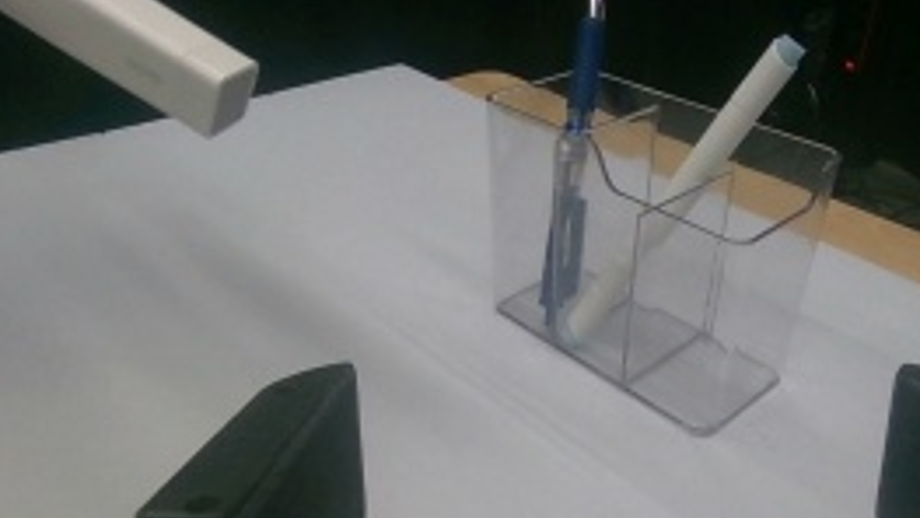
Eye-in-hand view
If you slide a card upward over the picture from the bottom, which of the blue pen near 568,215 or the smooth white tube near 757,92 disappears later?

the smooth white tube

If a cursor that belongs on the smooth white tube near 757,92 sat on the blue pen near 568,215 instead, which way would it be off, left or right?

left

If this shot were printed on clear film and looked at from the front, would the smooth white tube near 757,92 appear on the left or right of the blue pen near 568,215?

right

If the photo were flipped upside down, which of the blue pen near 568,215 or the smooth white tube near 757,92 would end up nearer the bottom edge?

the smooth white tube

